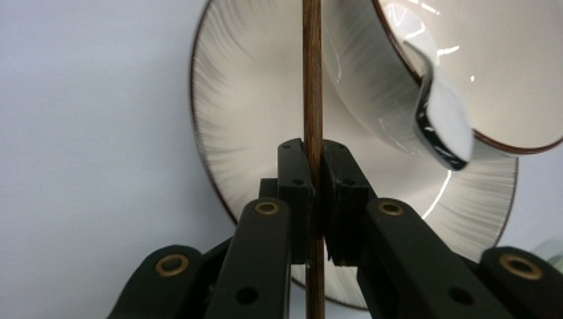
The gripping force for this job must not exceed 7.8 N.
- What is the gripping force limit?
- The gripping force limit is 7.8 N.
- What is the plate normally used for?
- It is normally used for serving or holding food.
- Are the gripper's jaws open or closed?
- Closed on a stick
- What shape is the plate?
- The plate is round.
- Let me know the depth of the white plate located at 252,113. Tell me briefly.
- Its depth is about 13.4 cm.
